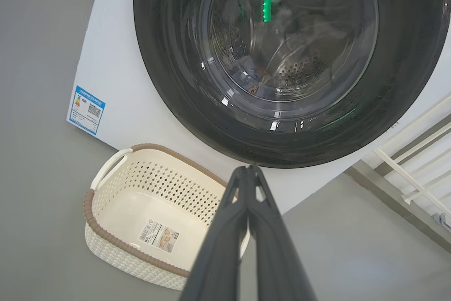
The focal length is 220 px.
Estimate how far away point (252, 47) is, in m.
0.410
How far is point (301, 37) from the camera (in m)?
0.389
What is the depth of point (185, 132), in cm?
48.6
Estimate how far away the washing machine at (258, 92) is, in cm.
42.8
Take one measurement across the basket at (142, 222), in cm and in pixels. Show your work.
Physical size ≈ 23.0 cm
Edge pixels: (122, 270), (172, 151)
Size in pixels = sqrt((172 - 122)^2 + (270 - 151)^2) = 129 px
